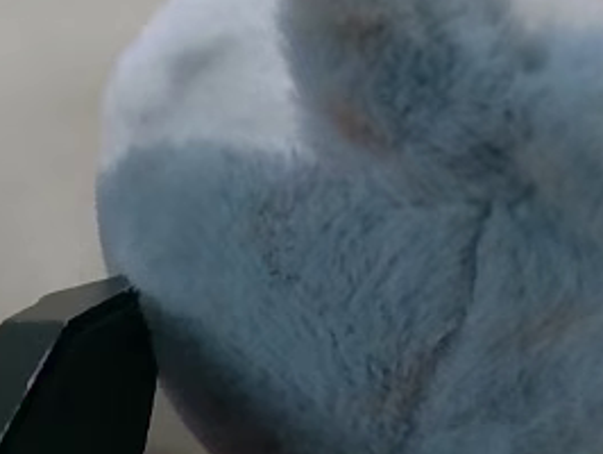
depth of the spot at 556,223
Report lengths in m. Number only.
0.074
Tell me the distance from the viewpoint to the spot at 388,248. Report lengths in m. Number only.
0.078
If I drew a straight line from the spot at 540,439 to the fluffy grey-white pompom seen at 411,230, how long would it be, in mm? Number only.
23
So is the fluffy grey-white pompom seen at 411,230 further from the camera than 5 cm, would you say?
Yes
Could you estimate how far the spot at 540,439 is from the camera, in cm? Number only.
8.1
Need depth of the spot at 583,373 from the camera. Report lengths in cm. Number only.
7.9
